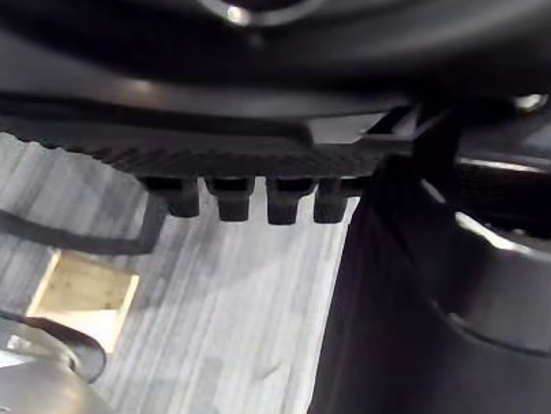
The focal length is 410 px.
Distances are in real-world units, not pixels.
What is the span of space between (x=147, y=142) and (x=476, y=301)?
0.05 meters

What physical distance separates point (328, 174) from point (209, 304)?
568 mm

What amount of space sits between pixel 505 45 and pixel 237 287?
61.7 centimetres

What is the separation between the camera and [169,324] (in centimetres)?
58.8

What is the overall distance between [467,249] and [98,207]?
24.69 inches

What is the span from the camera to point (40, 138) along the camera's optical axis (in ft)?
0.22

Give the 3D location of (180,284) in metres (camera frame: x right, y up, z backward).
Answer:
(-0.145, -0.120, -0.611)

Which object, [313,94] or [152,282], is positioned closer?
[313,94]

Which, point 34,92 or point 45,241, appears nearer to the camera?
point 34,92

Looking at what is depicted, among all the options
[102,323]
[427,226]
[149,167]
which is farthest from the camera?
[102,323]

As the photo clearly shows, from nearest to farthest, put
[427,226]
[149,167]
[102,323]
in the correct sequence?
1. [427,226]
2. [149,167]
3. [102,323]

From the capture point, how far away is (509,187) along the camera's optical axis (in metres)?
0.05

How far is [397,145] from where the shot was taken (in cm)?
6.5

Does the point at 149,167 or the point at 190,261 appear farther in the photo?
the point at 190,261

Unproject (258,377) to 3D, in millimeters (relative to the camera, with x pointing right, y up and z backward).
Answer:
(-26, -267, -614)

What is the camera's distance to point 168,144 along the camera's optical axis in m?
0.07

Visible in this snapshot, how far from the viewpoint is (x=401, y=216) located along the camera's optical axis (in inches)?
2.09

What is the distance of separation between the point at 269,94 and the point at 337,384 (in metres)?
0.04

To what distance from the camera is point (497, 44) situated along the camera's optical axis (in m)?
0.05

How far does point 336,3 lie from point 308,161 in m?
0.03

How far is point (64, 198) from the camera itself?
589 millimetres

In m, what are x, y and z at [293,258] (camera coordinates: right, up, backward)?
(0.032, -0.090, -0.691)

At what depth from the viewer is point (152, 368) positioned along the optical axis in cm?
56.3
